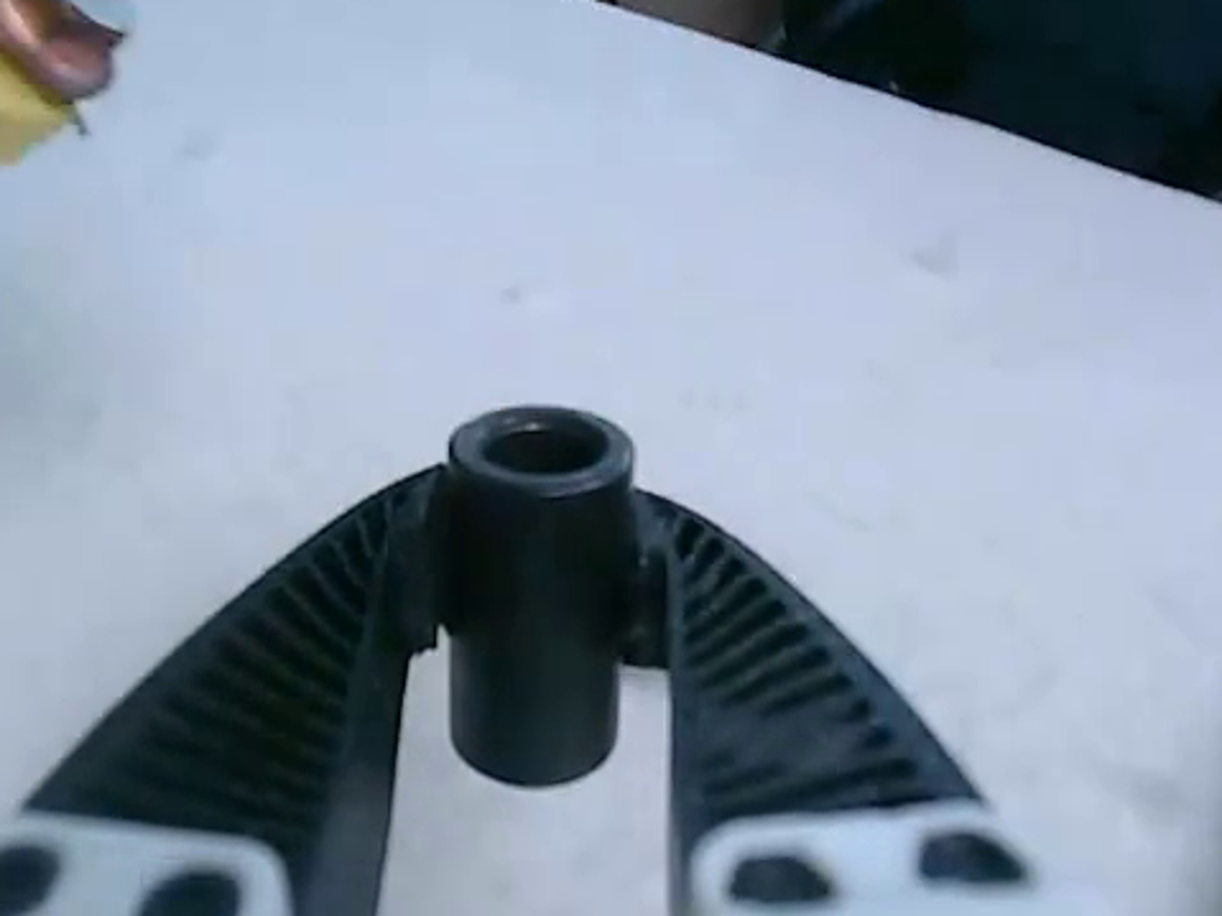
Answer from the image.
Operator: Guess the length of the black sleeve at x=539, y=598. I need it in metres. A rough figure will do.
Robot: That's around 0.04 metres.
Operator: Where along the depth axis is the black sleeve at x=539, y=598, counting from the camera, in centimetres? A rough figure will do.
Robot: 12 centimetres.
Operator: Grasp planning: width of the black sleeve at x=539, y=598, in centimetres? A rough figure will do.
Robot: Looks like 2 centimetres.
